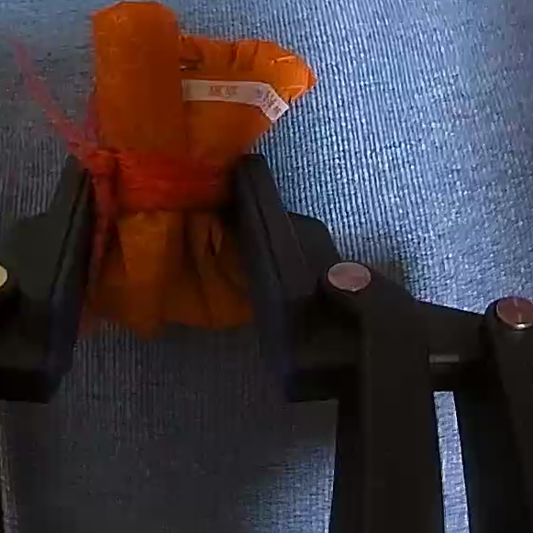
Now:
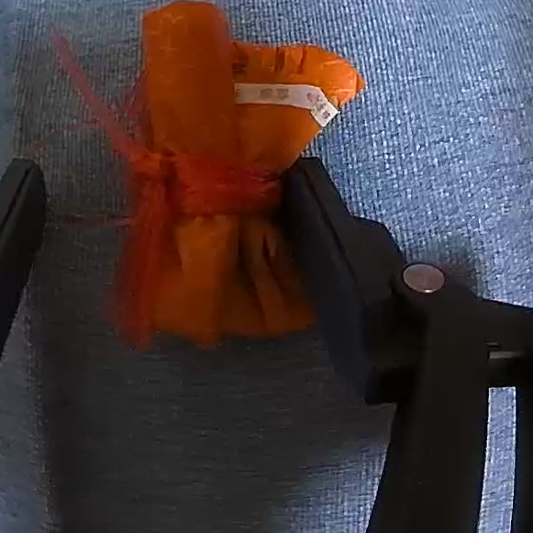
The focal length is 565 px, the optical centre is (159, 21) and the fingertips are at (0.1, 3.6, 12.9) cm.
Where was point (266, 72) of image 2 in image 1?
[218, 69]
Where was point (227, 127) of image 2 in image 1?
[174, 125]
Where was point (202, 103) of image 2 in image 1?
[147, 102]
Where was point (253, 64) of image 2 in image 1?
[206, 60]
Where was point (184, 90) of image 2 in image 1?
[129, 89]
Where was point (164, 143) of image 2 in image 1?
[110, 141]
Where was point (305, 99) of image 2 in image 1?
[255, 96]
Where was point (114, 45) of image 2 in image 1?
[71, 50]
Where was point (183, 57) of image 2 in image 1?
[128, 57]
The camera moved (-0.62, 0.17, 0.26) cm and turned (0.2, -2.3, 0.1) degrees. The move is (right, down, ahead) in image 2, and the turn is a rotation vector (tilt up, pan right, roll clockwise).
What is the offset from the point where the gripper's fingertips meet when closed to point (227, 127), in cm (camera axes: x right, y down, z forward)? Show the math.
Match in image 1: (174, 125)
Lens distortion: small
Corrected for the turn = (174, 125) rotated by (-0.2, 2.3, -0.1) degrees = (197, 127)
Shift in x = 197 - 227 = -30 px
Pixels from centre = 197 - 159 = 38 px
Depth = (focal length × move right - pixels from centre × move ahead) / shift = (565 × (-0.62) - 38 × 0.26) / (-30) = (-350.3 - 9.88) / (-30) = -360.18 / (-30) = 12.0 cm
Right of the camera = (x - centre x) × depth / focal length = (227 - 159) × 12.0 / 565 = 1.4 cm
Down from the camera = (y - centre y) × depth / focal length = (127 - 21) × 12.0 / 565 = 2.3 cm
From the fingertips = (right, down, depth) - fingertips = (1.4, 2.3, 12.0) - (0.1, 3.6, 12.9) = (1.3, -1.3, -0.9) cm
Between the fingers? maybe
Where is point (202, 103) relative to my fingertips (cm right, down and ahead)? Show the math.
Match in image 1: (147, 102)
Lens distortion: small
Corrected for the turn = (147, 102) rotated by (-0.2, 2.3, -0.1) degrees = (170, 104)
Shift in x = 170 - 202 = -32 px
Pixels from centre = 170 - 159 = 11 px
Depth = (focal length × move right - pixels from centre × move ahead) / shift = (565 × (-0.62) - 11 × 0.26) / (-32) = (-350.3 - 2.86) / (-32) = -353.16 / (-32) = 11.0 cm
Right of the camera = (x - centre x) × depth / focal length = (202 - 159) × 11.0 / 565 = 0.8 cm
Down from the camera = (y - centre y) × depth / focal length = (103 - 21) × 11.0 / 565 = 1.6 cm
From the fingertips = (right, down, depth) - fingertips = (0.8, 1.6, 11.0) - (0.1, 3.6, 12.9) = (0.7, -2.0, -1.9) cm
Between the fingers? no
